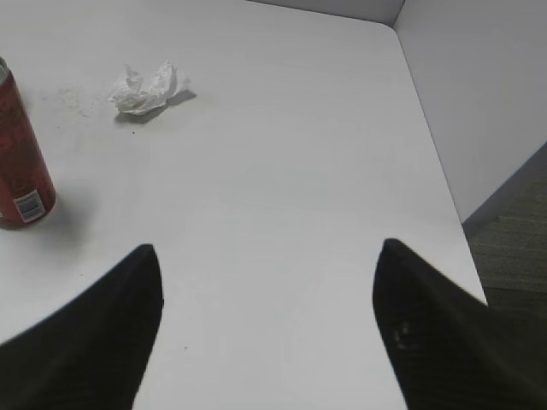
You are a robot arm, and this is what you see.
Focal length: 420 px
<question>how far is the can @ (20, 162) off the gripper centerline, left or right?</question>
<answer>Left: 18.0 cm</answer>
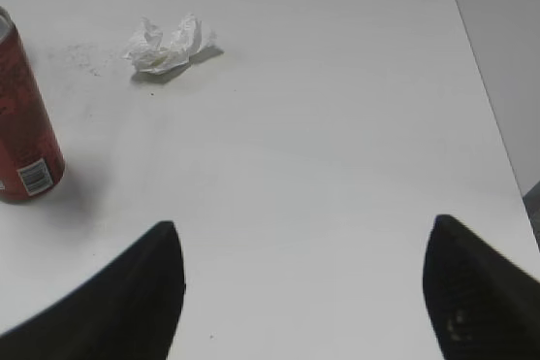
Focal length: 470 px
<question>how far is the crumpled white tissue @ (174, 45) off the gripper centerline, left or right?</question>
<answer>Left: 12.1 cm</answer>
